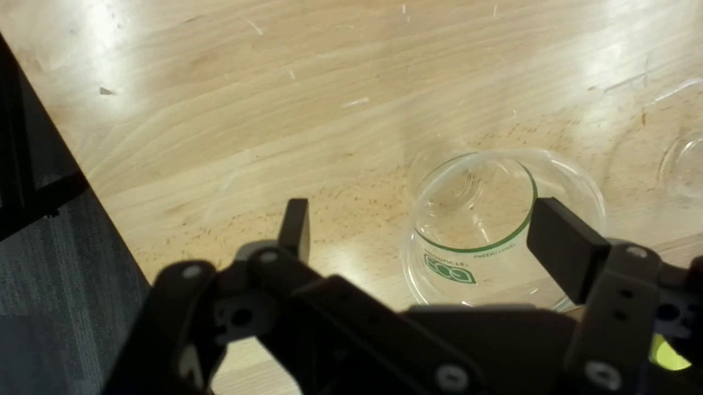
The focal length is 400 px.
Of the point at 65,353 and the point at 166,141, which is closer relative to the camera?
the point at 166,141

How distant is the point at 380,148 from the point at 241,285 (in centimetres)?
18.5

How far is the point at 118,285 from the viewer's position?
135.9 cm

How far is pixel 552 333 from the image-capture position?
0.284ft

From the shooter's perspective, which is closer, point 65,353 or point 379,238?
point 379,238

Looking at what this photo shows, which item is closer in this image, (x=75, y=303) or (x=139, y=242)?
(x=139, y=242)

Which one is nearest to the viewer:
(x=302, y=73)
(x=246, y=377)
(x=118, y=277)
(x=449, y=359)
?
(x=449, y=359)

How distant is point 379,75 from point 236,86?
0.096 meters

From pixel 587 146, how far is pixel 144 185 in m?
0.313

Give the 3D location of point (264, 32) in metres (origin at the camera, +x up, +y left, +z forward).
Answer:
(0.109, 0.057, 0.263)

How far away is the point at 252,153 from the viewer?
283mm

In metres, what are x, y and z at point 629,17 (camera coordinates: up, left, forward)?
(0.114, -0.174, 0.254)

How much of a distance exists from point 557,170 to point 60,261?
5.045 feet

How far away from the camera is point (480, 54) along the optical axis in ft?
0.858

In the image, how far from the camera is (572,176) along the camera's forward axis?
28.3 cm

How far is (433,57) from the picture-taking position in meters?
0.263

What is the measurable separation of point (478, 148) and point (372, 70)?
89 millimetres

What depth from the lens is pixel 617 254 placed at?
11.5cm

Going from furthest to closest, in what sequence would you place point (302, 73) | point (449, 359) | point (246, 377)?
point (246, 377) > point (302, 73) > point (449, 359)

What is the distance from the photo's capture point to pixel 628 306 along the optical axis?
8.7 centimetres

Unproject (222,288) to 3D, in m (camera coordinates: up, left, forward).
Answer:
(-0.024, 0.034, 0.106)

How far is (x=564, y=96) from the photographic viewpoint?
0.268m

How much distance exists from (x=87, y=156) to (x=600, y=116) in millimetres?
356
